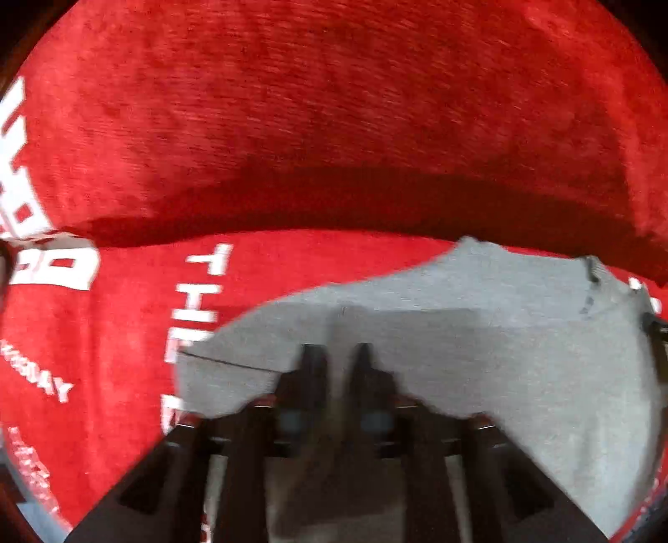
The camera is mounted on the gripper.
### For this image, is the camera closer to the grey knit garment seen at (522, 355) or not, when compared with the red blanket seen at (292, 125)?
No.

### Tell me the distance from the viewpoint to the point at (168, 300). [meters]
I'd say 0.144m.

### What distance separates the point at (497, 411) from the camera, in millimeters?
Depth: 90mm.

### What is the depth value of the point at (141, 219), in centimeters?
Looks like 12.8cm.

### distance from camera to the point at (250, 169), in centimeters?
Its depth is about 9.9cm.

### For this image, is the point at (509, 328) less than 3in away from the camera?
No.

